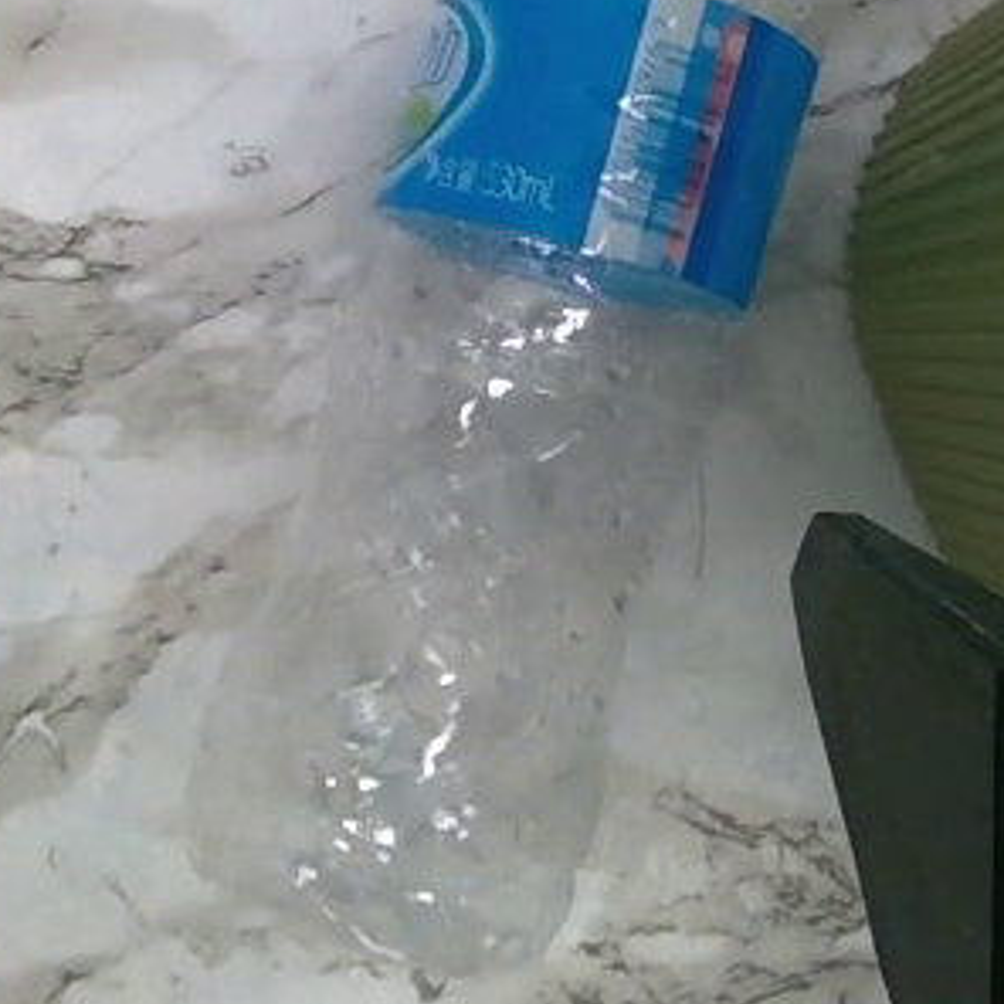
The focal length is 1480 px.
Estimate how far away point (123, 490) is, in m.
0.257
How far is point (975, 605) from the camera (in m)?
0.114
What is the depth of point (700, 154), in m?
0.200
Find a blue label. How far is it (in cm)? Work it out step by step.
Pixel: (608, 106)
Endpoints: (423, 72), (785, 178)
Apparent size = √((785 - 423)² + (178 - 72)²) = 377 px
True size ≈ 5.3 cm
Distance from the camera = focal length · true size / apparent size = 1480 · 5.3 / 377 = 20.8 cm
